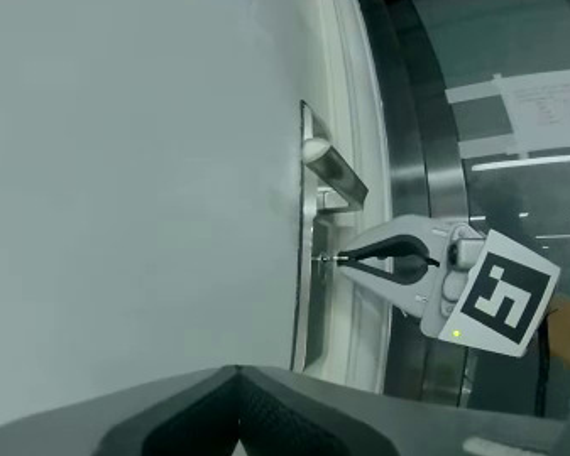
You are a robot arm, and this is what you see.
<question>Which of the two, the spot at pixel [256, 213] or the key at [328, 259], is further from the camera?</question>
<answer>The key at [328, 259].</answer>
<question>Distance to the spot at pixel [264, 71] exceeds distance to the spot at pixel [164, 306] by how much?</question>
<answer>Approximately 0.112 m.</answer>
<question>Does the spot at pixel [190, 201] sit beyond the 0.4 m mark from the camera?</question>
<answer>No.</answer>
<question>Of the spot at pixel [420, 107] and the spot at pixel [371, 259], which is a longer way from the camera?</question>
<answer>The spot at pixel [420, 107].</answer>
